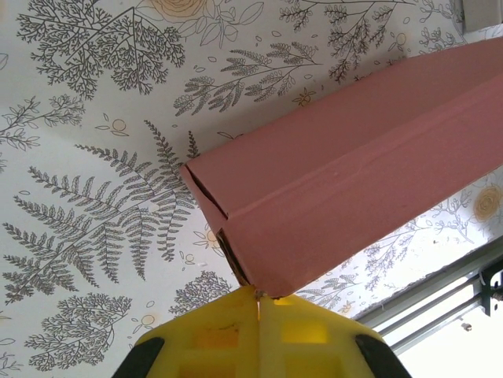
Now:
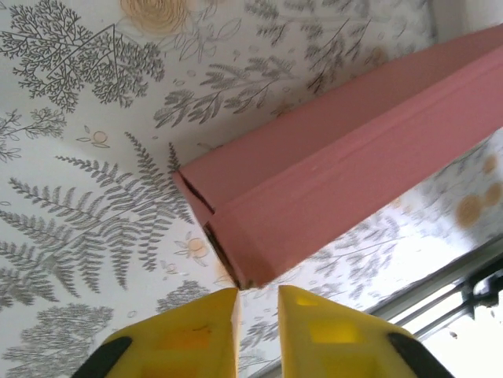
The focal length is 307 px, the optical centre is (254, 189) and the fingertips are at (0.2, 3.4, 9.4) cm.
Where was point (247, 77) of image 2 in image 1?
[269, 64]
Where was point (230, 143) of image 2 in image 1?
[248, 136]
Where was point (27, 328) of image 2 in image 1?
[49, 317]
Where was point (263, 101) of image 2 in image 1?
[285, 89]
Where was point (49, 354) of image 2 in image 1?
[70, 342]
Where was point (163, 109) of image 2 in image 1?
[183, 97]
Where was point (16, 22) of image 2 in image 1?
[33, 4]
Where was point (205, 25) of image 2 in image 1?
[227, 8]
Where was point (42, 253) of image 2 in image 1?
[62, 243]
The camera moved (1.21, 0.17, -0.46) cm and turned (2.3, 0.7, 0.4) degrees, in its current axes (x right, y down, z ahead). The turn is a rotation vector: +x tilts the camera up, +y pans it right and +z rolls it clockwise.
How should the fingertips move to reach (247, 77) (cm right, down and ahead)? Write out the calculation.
In image 1: (269, 64)
Lens distortion: small
Corrected for the turn = (269, 64) rotated by (-2.3, -0.7, -0.4) degrees = (264, 78)
Disparity in x = 264 - 247 = 17 px
Pixels from centre = 264 - 254 = 10 px
Depth = (focal length × move right - pixels from centre × move ahead) / disparity = (307 × 1.21 - 10 × (-0.46)) / 17 = (371.47 - (-4.6)) / 17 = 376.07 / 17 = 22.1 cm
Right of the camera = (x - centre x) × depth / focal length = (247 - 254) × 22.1 / 307 = -0.5 cm
Down from the camera = (y - centre y) × depth / focal length = (77 - 189) × 22.1 / 307 = -8.1 cm
From the fingertips = (right, down, depth) - fingertips = (-0.5, -8.1, 22.1) - (0.2, 3.4, 9.4) = (-0.7, -11.5, 12.7) cm
If I closed now, would that point be between the fingertips? no
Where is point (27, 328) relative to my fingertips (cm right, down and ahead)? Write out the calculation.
In image 1: (49, 317)
Lens distortion: small
Corrected for the turn = (49, 317) rotated by (-2.3, -0.7, -0.4) degrees = (41, 334)
Disparity in x = 41 - 27 = 14 px
Pixels from centre = 41 - 254 = -213 px
Depth = (focal length × move right - pixels from centre × move ahead) / disparity = (307 × 1.21 - (-213) × (-0.46)) / 14 = (371.47 - 97.98) / 14 = 273.49 / 14 = 19.5 cm
Right of the camera ≈ -14.6 cm
Down from the camera ≈ 8.9 cm
From the fingertips = (right, down, depth) - fingertips = (-14.6, 8.9, 19.5) - (0.2, 3.4, 9.4) = (-14.8, 5.5, 10.1) cm
If I closed now, would that point be between the fingertips? no
